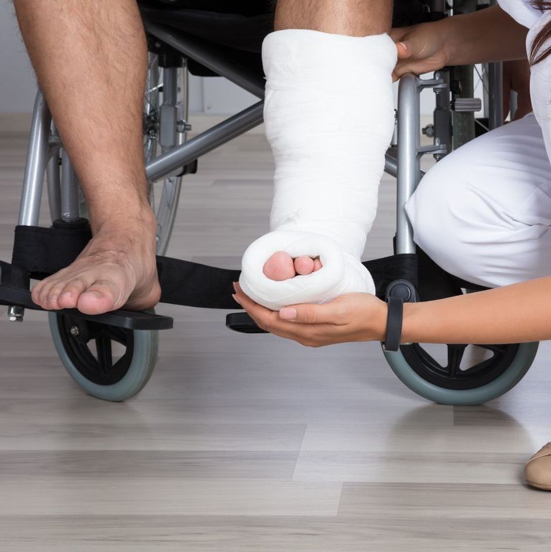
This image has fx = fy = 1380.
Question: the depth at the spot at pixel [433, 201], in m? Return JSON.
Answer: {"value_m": 1.50}

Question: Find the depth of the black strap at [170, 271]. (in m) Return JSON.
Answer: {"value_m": 1.60}

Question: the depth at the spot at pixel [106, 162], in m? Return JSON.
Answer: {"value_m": 1.55}

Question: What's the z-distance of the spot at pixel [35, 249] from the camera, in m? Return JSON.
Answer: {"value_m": 1.58}

